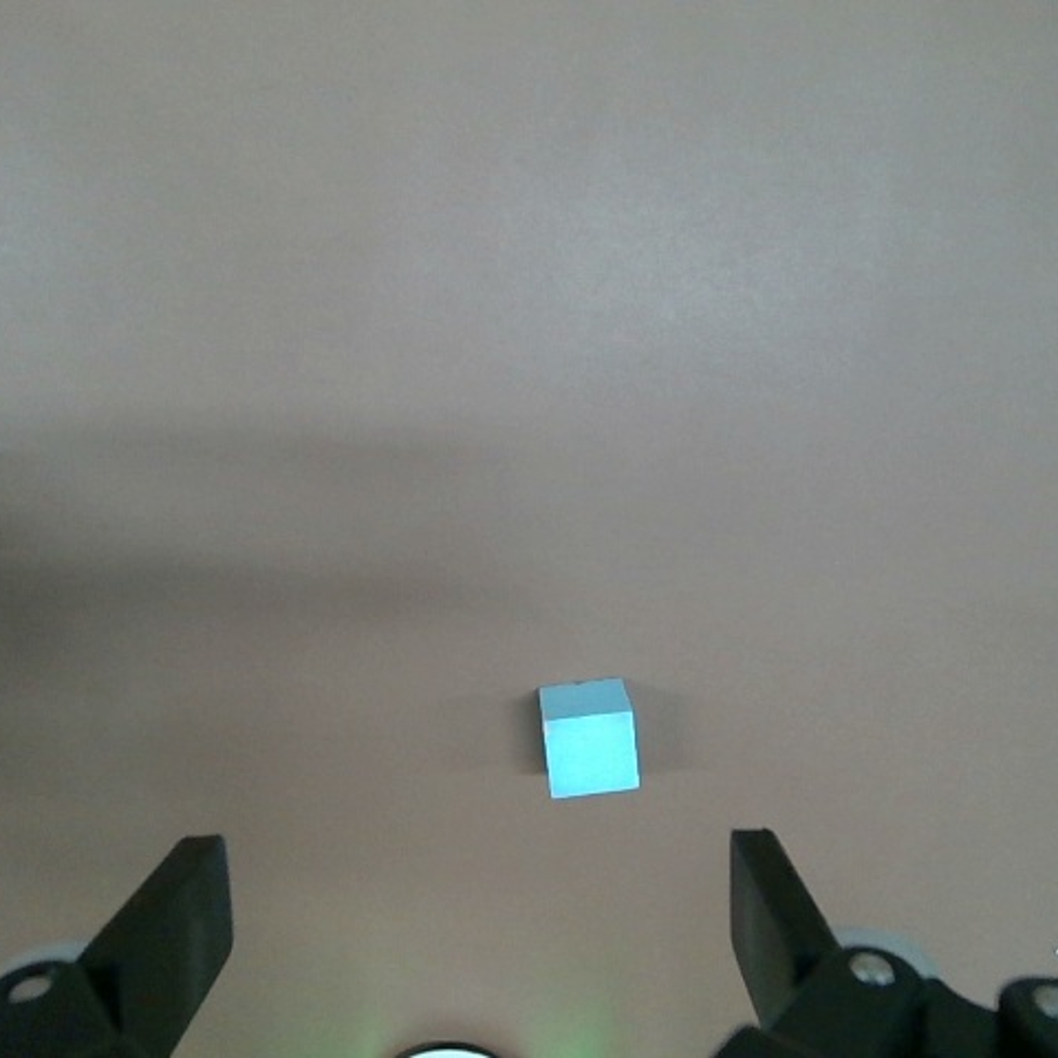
Prompt: narrower than 90 mm, the light-blue cube? (Y/N)
Response: Y

Prompt: In this picture, how far from the camera is the light-blue cube?
Response: approx. 583 mm

